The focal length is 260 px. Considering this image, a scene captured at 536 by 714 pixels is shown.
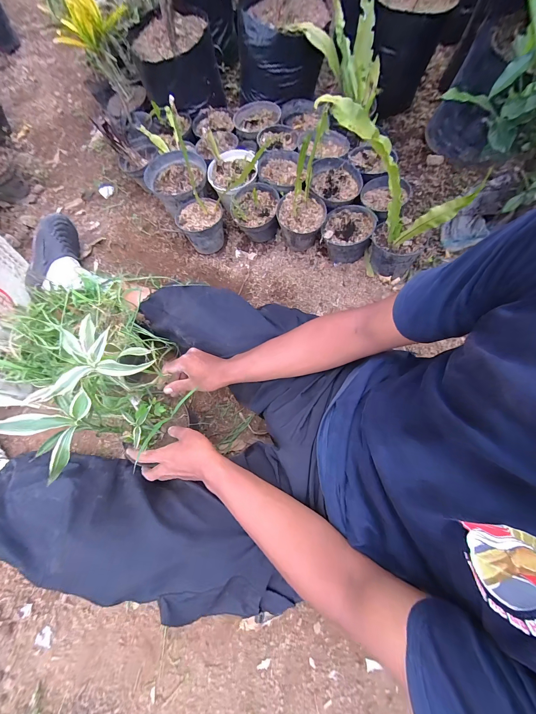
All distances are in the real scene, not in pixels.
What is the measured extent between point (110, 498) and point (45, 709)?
387 millimetres

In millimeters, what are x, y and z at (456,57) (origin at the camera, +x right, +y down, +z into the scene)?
(717, -1141, 998)

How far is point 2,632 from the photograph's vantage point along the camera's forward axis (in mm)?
531

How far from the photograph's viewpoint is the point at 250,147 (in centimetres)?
89.7

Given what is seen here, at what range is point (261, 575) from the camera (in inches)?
15.86

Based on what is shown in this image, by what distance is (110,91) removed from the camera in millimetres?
1059

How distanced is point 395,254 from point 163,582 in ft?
2.57

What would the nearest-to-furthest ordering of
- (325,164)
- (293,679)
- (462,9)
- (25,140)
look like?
(293,679), (325,164), (462,9), (25,140)

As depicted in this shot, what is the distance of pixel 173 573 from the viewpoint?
0.38 meters

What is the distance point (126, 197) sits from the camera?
97.1 centimetres

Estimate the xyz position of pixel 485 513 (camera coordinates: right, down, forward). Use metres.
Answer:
(0.157, 0.113, 0.190)

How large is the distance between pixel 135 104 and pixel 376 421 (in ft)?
4.58

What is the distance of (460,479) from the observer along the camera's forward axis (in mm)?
216

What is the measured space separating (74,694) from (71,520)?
13.08 inches

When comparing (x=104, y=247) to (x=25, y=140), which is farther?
(x=25, y=140)

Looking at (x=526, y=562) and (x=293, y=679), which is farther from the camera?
(x=293, y=679)

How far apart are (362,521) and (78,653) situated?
2.051 feet

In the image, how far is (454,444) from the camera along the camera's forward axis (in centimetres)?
23.7

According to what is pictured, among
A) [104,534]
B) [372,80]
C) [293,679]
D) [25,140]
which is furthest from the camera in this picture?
[25,140]

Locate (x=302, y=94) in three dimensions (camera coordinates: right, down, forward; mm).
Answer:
(119, -918, 917)

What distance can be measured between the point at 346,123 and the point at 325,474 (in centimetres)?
57.2

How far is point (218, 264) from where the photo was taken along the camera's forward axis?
80.6cm

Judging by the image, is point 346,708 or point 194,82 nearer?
point 346,708
